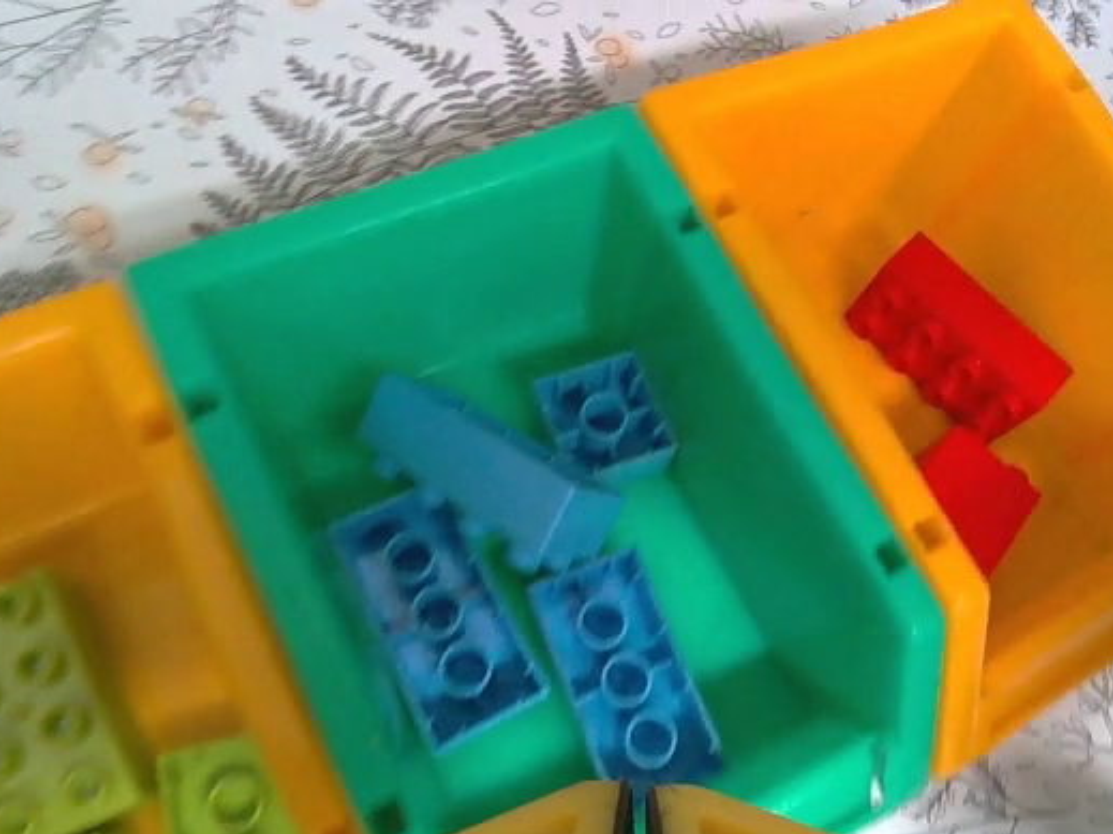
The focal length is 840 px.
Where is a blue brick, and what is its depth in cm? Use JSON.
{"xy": [603, 417], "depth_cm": 24.0}
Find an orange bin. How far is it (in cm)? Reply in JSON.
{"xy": [951, 127], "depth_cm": 25.7}
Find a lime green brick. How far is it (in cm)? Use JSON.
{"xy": [31, 723], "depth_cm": 19.5}
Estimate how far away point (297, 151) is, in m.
0.270
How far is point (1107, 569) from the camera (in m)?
0.238
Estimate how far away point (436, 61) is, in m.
0.287
